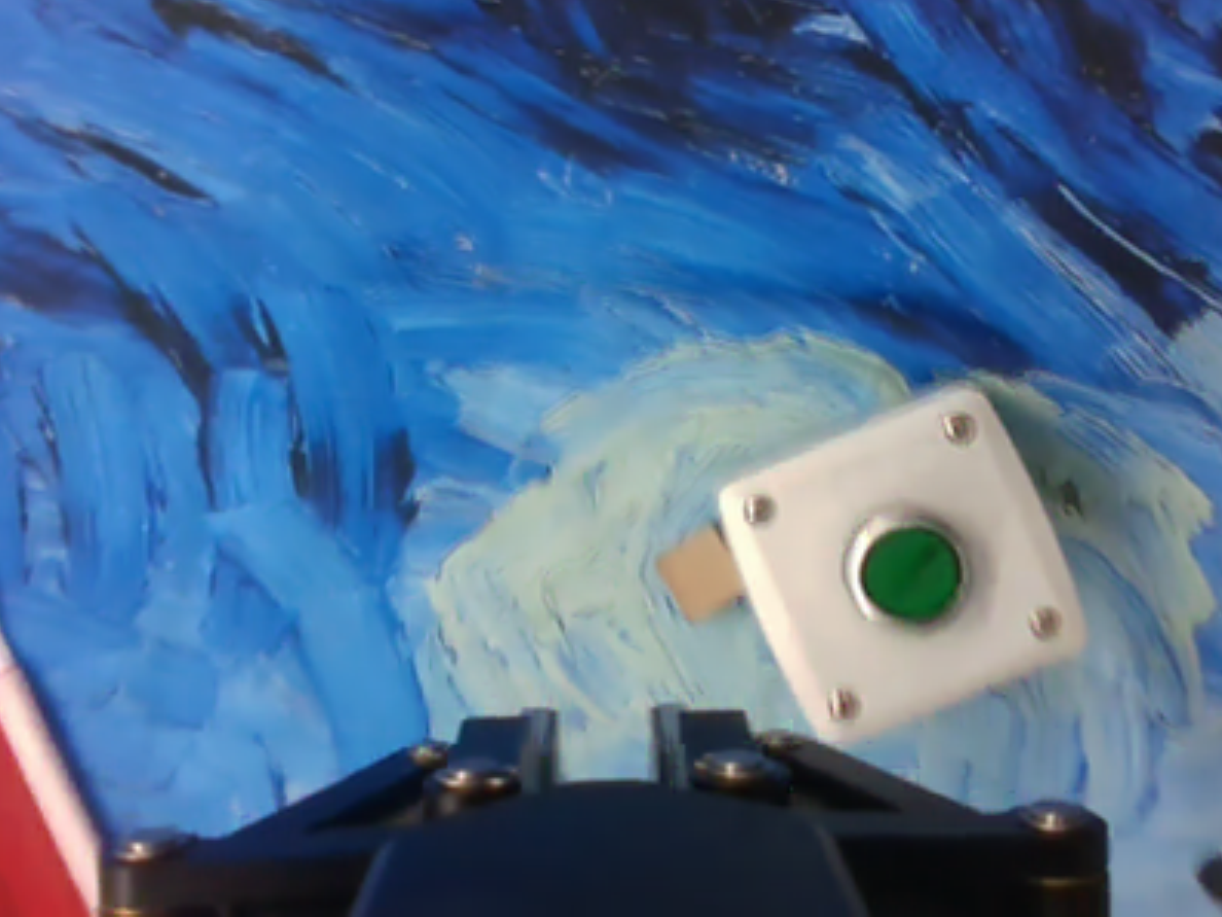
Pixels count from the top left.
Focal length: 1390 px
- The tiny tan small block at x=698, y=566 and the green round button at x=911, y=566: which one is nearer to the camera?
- Closer: the green round button
